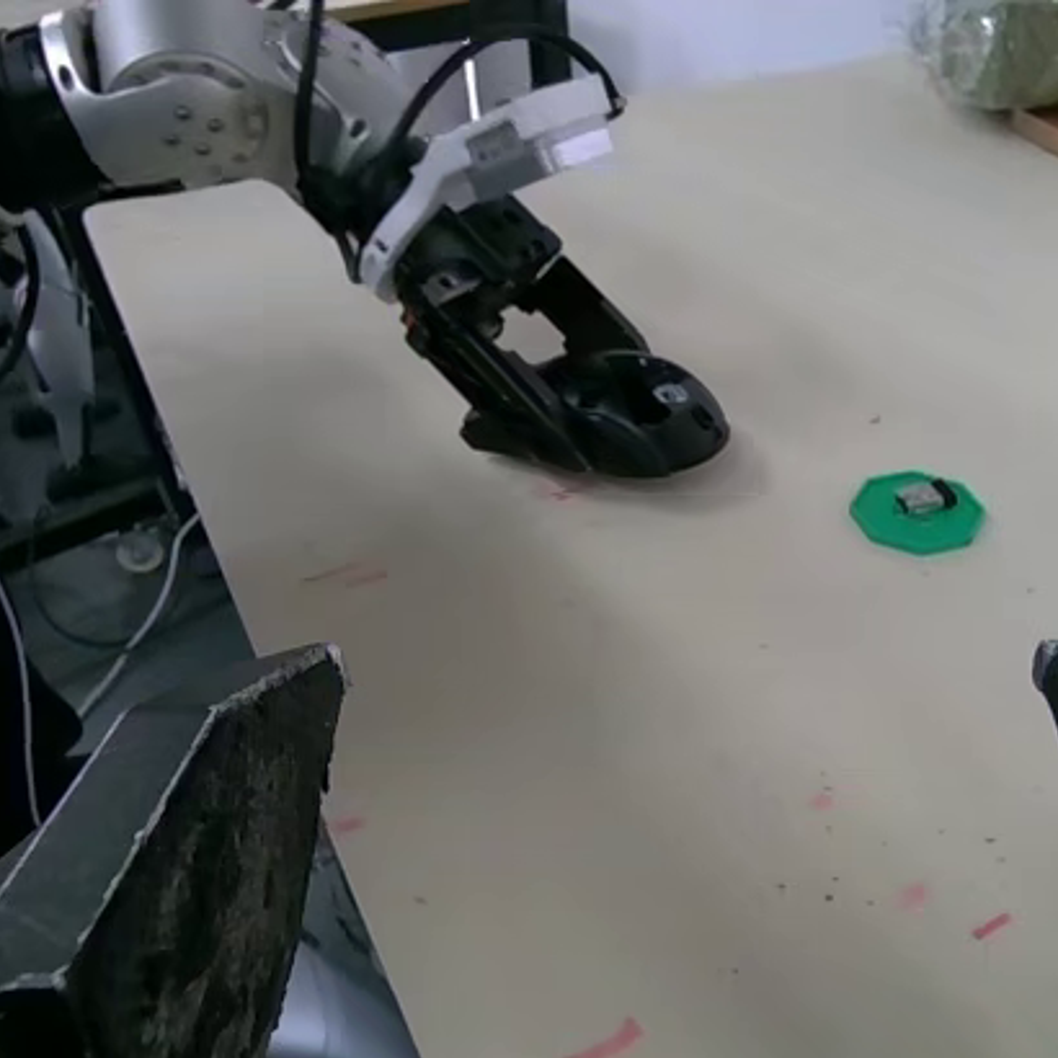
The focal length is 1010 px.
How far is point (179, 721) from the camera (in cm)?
7.3
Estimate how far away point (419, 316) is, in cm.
38.5
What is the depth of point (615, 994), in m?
0.244
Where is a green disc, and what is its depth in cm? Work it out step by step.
Location: (917, 514)
Edges: (859, 497), (978, 529)
Span in pixels = √((978 - 859)² + (529 - 497)²) = 123 px
Physical span ≈ 4.5 cm
Distance from the camera = focal length × physical span / span in pixels = 1010 × 4.5 / 123 = 37.0 cm
